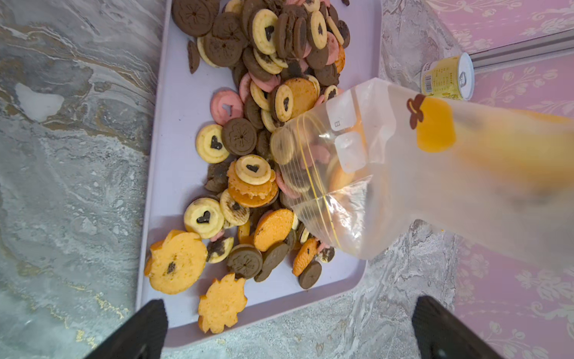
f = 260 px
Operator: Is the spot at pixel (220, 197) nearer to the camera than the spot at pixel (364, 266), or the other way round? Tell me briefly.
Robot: Looks like the spot at pixel (220, 197).
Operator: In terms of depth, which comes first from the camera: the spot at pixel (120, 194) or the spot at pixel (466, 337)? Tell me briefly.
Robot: Looks like the spot at pixel (466, 337).
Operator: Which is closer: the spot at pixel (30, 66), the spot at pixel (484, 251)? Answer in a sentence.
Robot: That's the spot at pixel (30, 66).
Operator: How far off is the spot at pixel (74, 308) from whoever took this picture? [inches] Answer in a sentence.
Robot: Its depth is about 6.7 in.
